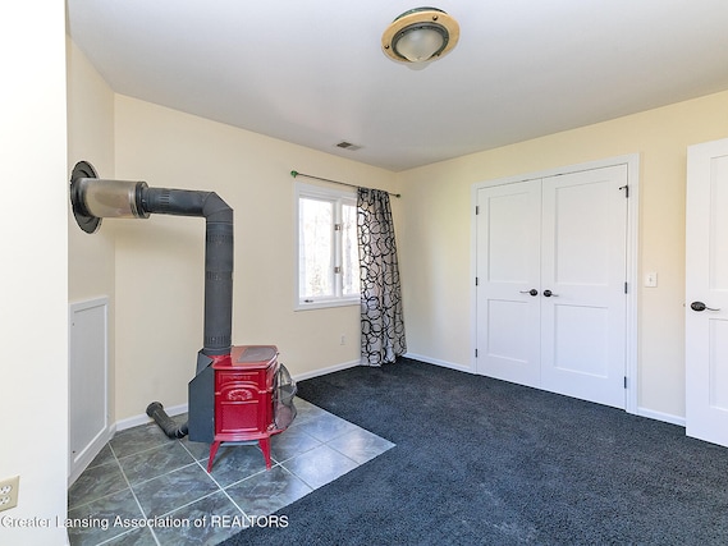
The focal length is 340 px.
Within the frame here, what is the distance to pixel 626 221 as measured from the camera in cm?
282

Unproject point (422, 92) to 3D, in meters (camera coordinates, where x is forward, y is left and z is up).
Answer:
(2.44, -0.42, 1.29)

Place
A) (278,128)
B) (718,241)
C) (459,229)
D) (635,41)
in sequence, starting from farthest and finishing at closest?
(459,229) > (278,128) > (718,241) > (635,41)

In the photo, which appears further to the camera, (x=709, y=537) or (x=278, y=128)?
(x=278, y=128)

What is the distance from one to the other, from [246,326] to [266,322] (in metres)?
0.21

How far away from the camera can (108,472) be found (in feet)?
6.69

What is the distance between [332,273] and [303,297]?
0.47 m

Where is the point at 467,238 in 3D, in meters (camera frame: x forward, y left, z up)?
(3.91, -1.19, 0.40)

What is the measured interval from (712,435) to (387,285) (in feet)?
9.99

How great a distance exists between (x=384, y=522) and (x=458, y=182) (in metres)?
3.40

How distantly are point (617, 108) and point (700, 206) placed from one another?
3.17ft

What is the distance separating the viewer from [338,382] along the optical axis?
357cm

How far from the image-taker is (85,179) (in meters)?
1.96

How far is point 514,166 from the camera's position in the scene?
11.5 ft

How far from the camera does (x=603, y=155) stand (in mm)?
2944

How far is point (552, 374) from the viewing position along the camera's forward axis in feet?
10.8

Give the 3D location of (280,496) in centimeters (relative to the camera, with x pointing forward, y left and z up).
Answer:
(183, 44, -119)

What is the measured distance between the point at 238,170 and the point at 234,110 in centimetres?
54

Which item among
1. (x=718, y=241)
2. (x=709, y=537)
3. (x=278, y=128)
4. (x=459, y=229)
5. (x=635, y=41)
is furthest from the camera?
(x=459, y=229)

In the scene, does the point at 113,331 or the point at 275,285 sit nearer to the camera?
the point at 113,331

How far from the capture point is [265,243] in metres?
3.34

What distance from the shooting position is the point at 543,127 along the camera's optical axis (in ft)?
10.1

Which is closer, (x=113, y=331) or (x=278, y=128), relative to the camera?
(x=113, y=331)
